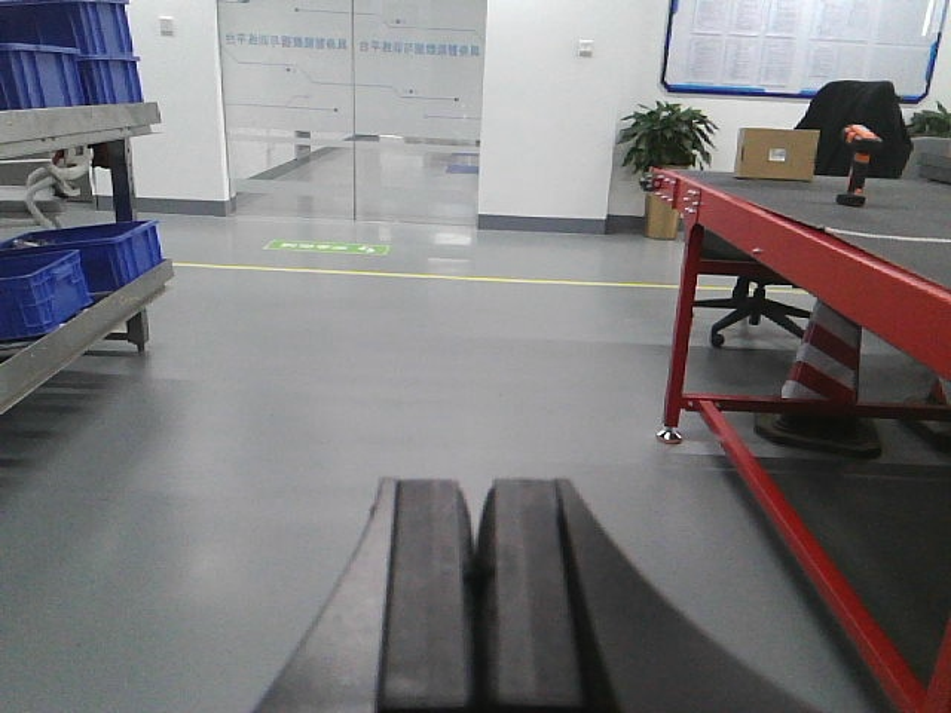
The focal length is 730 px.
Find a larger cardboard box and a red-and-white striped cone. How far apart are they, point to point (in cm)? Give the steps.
Larger cardboard box: at (780, 155), depth ≈ 228.2 cm
Red-and-white striped cone: at (823, 375), depth ≈ 220.7 cm
Difference across the image ≈ 68.6 cm
Depth difference = 228.2 - 220.7 = 7.5 cm
Straight-line distance = √(difference across the image² + depth difference²) = √(68.6² + 7.5²) = 69.0 cm
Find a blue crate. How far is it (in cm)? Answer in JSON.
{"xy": [45, 290], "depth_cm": 192.8}
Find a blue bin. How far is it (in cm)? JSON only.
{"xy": [116, 251], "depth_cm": 226.8}
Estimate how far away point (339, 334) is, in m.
3.03
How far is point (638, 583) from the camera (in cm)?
9.2
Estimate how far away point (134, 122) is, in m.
2.30
